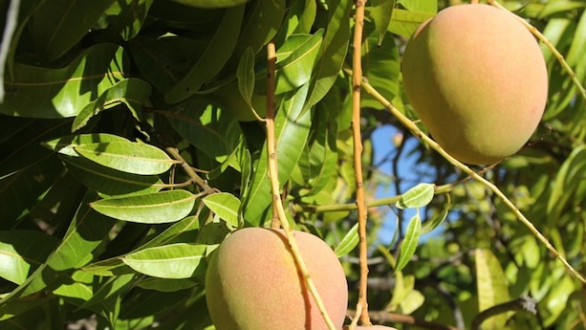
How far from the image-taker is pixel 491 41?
0.64m

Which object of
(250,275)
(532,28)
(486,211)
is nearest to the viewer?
(250,275)

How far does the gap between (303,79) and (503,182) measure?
2.03 metres

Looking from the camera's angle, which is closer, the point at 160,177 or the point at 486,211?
the point at 160,177

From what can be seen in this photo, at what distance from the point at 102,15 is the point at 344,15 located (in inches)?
9.1

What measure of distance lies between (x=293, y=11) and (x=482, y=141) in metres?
0.27

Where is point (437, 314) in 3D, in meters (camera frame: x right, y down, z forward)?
(0.43, 0.44, 2.03)

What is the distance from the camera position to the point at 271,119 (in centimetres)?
65

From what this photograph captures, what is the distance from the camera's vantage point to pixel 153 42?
0.77 meters

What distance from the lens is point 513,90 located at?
0.64m

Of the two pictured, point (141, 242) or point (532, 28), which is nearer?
point (532, 28)

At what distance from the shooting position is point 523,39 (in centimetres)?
67

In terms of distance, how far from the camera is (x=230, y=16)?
0.68 m

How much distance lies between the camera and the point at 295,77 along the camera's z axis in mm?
730

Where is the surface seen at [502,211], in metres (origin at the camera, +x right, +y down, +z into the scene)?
(0.64, 0.14, 2.10)

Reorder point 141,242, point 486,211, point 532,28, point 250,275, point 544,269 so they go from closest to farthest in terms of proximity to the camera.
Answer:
point 250,275, point 532,28, point 141,242, point 544,269, point 486,211

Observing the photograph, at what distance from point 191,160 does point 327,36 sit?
266 millimetres

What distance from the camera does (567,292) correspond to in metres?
1.81

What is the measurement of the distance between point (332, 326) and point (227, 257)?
0.12 m

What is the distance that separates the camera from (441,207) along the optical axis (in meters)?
2.48

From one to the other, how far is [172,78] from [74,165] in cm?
14

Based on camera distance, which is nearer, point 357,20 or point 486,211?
point 357,20

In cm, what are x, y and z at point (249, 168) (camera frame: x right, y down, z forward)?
(-5, 0, 75)
